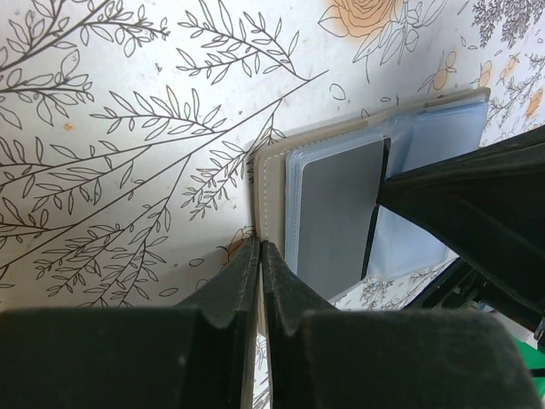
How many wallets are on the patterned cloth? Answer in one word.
One
Compute the norm of the vector from the open wallet near [431, 141] to pixel [489, 216].
0.052 m
Estimate the distance between the camera and the open wallet near [431, 141].
0.180 m
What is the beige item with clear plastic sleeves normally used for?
Holding cards or money
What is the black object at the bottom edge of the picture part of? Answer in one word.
Gripper
Guess how far pixel [375, 200] is from the lens.
0.175 m
Which has the lower depth value, pixel [115, 214] or pixel [405, 261]?
pixel [115, 214]
